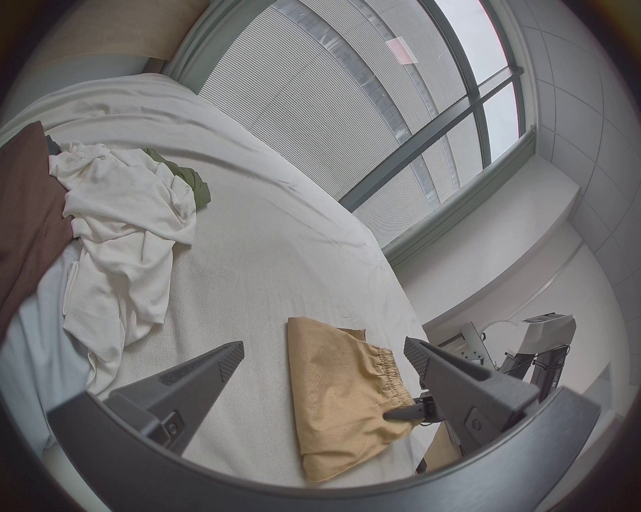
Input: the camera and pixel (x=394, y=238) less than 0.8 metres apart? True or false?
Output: false
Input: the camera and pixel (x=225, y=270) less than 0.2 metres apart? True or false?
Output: false
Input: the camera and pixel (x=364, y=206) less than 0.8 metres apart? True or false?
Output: false
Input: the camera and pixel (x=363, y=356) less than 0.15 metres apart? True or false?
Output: false
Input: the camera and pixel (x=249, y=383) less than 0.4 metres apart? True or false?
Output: true
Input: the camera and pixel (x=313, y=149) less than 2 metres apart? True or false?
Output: true
